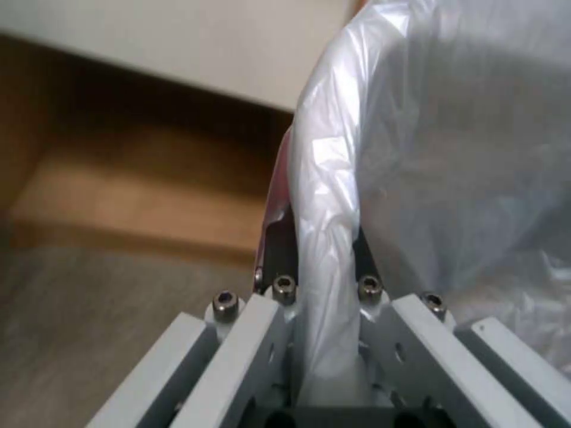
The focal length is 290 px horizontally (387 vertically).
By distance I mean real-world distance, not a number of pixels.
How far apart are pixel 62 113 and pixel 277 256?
0.557m

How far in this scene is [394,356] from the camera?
8.8cm

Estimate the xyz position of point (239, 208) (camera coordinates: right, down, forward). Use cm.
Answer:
(-7.9, -0.5, 51.2)

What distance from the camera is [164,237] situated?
0.441 metres

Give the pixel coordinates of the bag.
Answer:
(416, 148)

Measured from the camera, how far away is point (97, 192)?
44.9cm

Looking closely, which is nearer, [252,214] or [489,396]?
[489,396]

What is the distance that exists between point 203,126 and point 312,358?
1.842 ft

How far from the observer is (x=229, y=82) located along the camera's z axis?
291 millimetres

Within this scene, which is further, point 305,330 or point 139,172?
point 139,172

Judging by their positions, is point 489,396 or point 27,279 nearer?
point 489,396

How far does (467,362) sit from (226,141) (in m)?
0.567

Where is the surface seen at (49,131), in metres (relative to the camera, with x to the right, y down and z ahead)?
(-0.381, -0.097, 0.463)

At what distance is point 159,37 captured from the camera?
9.98 inches

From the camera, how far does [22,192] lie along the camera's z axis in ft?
1.373

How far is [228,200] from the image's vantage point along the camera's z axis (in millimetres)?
514

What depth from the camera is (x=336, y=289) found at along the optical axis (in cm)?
9.6

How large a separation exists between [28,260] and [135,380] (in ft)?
1.624
